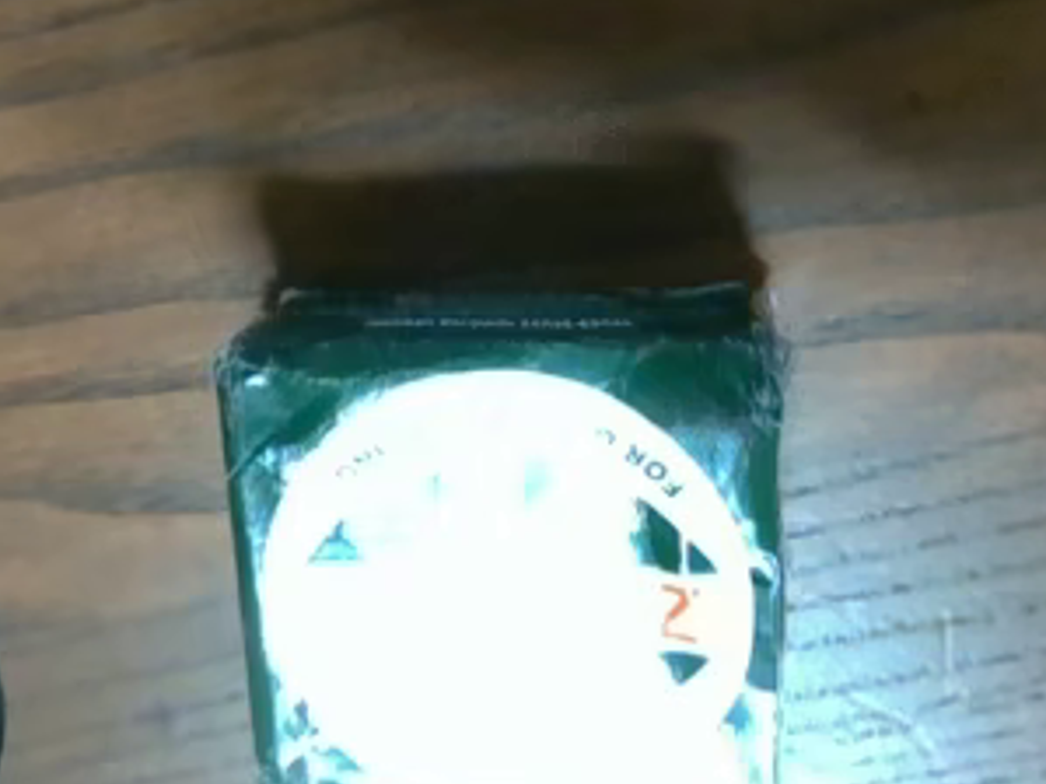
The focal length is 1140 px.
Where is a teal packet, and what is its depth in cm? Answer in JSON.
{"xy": [505, 505], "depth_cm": 12.3}
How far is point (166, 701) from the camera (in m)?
0.166
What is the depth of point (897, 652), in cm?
15.3
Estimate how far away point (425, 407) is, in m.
0.123
